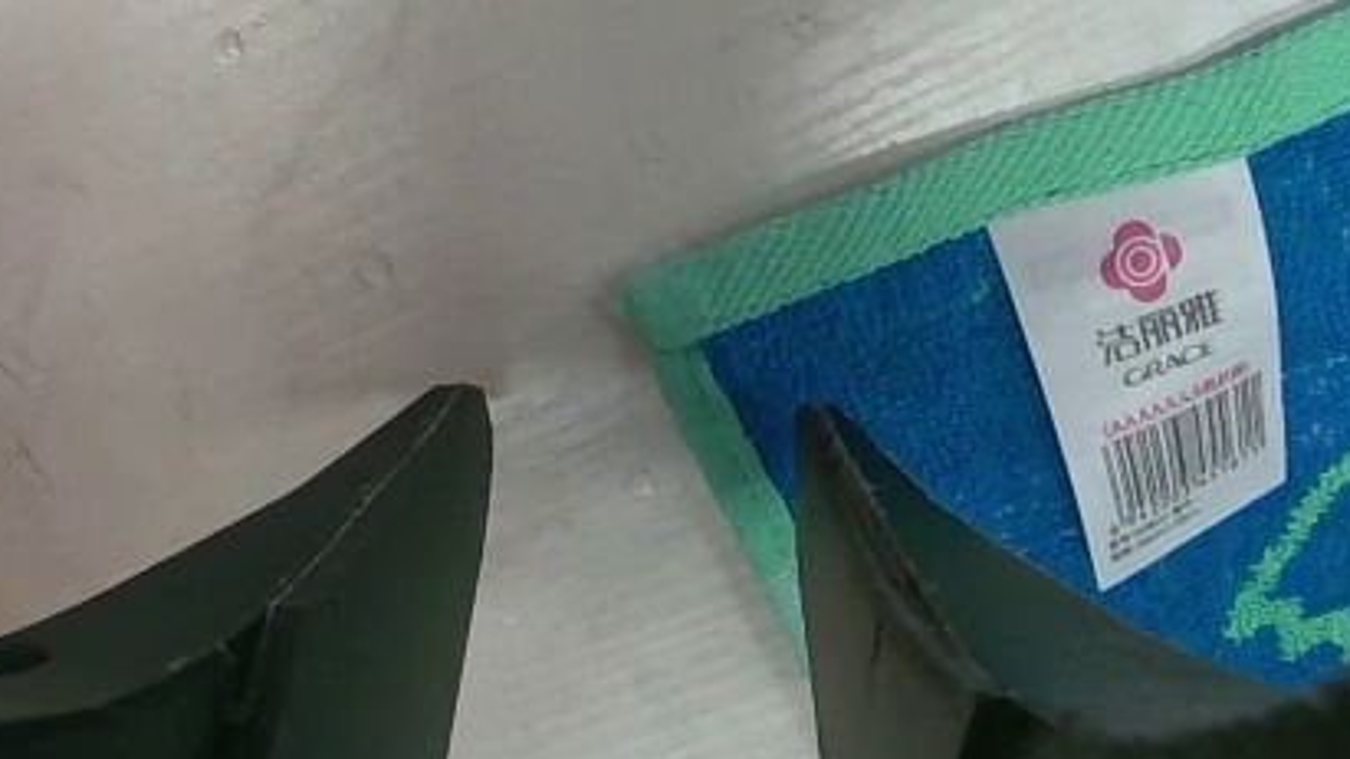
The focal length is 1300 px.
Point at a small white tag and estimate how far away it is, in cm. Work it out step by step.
Position in the image: (1141, 287)
Opposite edges: (1049, 404), (1279, 334)
Size in the image = √((1279 - 1049)² + (404 - 334)²) = 240 px
Physical size ≈ 3.0 cm
Distance = focal length × physical size / size in the image = 1300 × 3.0 / 240 = 16.2 cm
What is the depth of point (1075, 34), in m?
0.14
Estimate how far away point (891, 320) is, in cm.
15.6
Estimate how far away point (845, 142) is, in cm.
14.7
